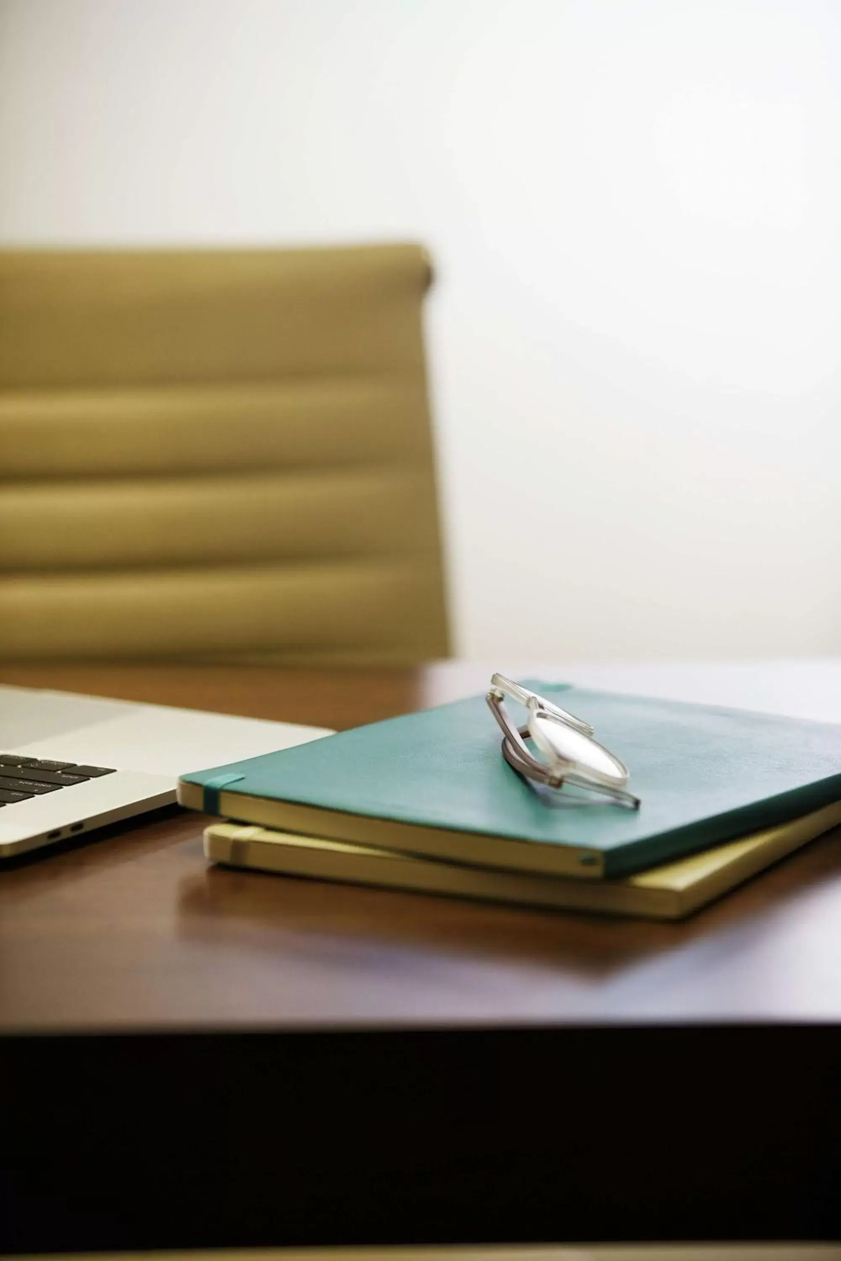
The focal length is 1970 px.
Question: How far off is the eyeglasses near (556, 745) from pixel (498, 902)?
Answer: 10.1 cm

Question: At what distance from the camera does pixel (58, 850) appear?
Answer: 116.1 cm

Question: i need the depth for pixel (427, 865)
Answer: 105.0 cm

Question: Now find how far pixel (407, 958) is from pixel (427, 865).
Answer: 8.5 cm

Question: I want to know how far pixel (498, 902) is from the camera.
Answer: 104.1 cm

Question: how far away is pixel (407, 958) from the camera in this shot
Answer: 97.5 cm

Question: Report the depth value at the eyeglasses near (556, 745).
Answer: 109.2 cm

